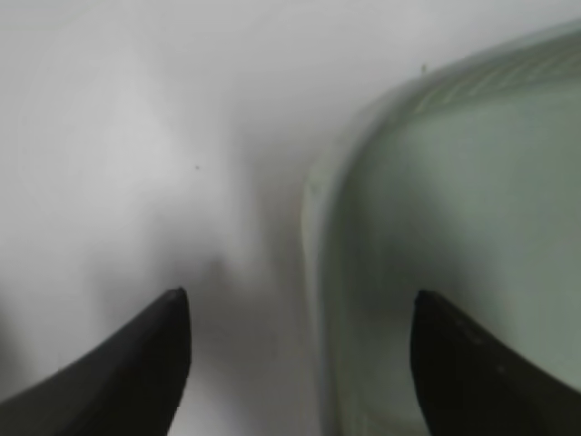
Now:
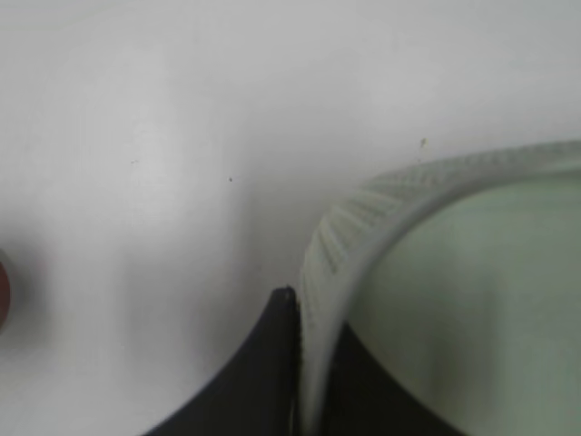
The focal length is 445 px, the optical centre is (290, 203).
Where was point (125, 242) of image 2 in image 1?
[88, 280]
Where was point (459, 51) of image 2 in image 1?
out of view
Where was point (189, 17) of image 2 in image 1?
out of view
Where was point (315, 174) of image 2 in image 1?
[301, 146]
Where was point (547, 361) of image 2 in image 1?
out of view
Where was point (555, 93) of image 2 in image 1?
out of view
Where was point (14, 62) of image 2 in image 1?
out of view
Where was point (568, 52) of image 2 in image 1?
out of view
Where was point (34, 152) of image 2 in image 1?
out of view
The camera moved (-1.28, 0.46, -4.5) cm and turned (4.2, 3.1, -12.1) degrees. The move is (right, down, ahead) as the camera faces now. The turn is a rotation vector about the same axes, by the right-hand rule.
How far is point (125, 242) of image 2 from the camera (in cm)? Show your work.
In image 1: (88, 280)
Lens distortion: small
Without the rotation = (88, 280) rotated by (-4.2, -3.1, 12.1) degrees = (40, 268)
Disparity in x = 40 - 125 = -85 px
Pixels from centre = 40 - 290 = -250 px
Depth = (focal length * move right - pixels from centre * move ahead) / disparity = (445 * (-1.28) - (-250) * (-4.5)) / (-85) = (-569.6 - 1125) / (-85) = -1694.6 / (-85) = 19.9 cm
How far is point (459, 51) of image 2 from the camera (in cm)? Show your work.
In image 1: out of view, so can't triangulate
Estimated depth ≈ 19.4 cm
